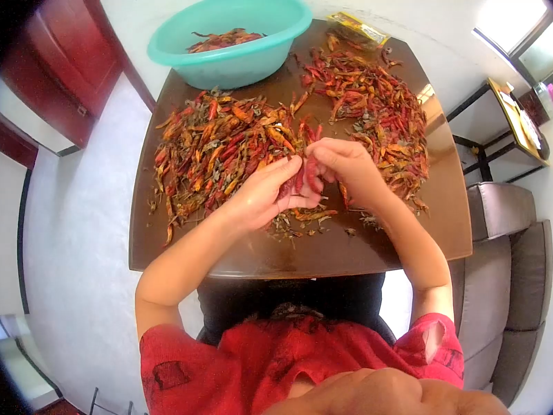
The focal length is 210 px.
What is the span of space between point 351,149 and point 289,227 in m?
0.16

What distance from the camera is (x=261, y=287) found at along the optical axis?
1.584 ft

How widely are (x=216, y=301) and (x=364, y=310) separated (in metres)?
0.38

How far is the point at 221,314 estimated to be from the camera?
0.48 meters

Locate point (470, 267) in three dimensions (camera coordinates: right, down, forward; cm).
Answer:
(86.5, 26.9, 62.1)

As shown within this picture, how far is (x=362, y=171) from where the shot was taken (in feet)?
0.88

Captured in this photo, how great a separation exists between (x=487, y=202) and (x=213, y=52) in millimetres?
1050

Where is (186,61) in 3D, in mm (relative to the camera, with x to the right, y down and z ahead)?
(-169, -265, 295)

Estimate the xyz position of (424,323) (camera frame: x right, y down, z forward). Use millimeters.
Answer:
(220, 177, 227)

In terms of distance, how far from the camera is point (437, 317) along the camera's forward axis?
0.742 ft

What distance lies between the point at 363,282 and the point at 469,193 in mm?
688

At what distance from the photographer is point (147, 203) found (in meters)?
0.35

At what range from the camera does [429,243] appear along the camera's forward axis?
26.7 cm

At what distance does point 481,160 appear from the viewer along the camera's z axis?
44.75 inches

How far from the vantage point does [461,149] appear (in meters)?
1.24

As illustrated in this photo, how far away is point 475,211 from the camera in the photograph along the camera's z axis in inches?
23.82

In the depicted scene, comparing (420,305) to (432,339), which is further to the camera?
(420,305)

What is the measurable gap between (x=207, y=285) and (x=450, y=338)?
1.685 ft

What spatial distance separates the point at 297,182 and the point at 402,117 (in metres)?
0.32
